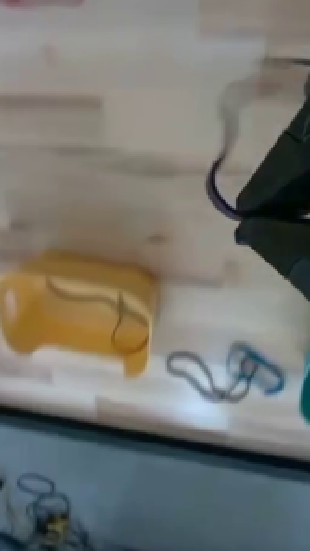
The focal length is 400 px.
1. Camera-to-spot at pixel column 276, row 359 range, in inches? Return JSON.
{"result_in": 16.3}
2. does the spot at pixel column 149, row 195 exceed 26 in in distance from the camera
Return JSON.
{"result": false}
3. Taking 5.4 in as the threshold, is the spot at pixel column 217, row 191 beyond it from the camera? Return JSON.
{"result": true}
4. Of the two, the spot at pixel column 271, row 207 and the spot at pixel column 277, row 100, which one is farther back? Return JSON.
{"result": "spot at pixel column 277, row 100"}
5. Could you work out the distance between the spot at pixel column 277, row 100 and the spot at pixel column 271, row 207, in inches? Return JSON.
{"result_in": 9.7}
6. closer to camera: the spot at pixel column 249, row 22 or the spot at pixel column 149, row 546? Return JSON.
{"result": "spot at pixel column 249, row 22"}
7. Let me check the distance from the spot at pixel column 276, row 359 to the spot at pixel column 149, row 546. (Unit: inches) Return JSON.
{"result_in": 95.9}
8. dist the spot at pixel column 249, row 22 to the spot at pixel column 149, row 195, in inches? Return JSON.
{"result_in": 6.3}
